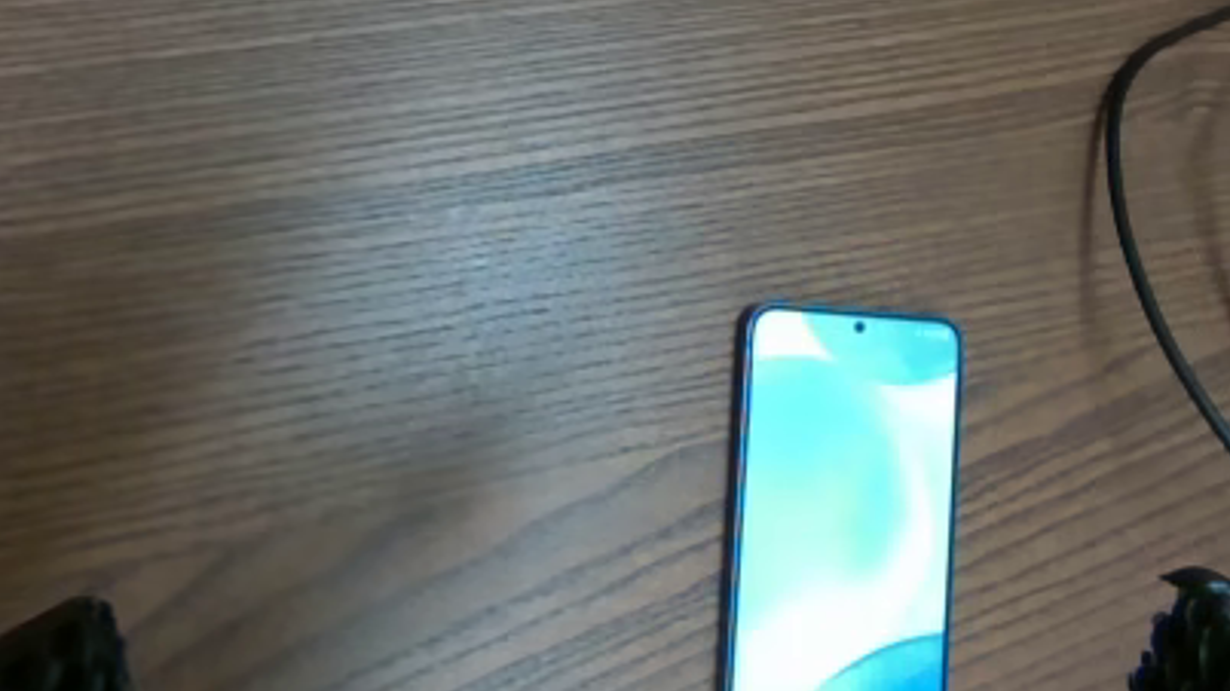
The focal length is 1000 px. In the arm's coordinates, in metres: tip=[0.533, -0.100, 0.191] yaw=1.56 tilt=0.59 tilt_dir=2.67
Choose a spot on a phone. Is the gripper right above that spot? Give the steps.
Phone: pixel (846, 408)
Where the gripper would land: (408, 459)
Offset right in the image ≈ 0.133 m
Offset up in the image ≈ 0.015 m
Image right, in the arm's axes = (cos(yaw), sin(yaw)) = (cos(1.56), sin(1.56)) = (0.011, 1.000)
Image up, in the arm's axes = (-sin(yaw), cos(yaw)) = (-1.000, 0.011)
Move = offset right × image right + offset up × image up = 0.133 × (0.011, 1.000) + 0.015 × (-1.000, 0.011) = (-0.014, 0.133) m
Target = tip + move = (0.533, -0.100) + (-0.014, 0.133) = (0.519, 0.033) m
Distance to move = √((-0.014)² + 0.133²) = 0.134 m
Lined up (within 0.02 m)? 0.134 ≥ 0.02, so no
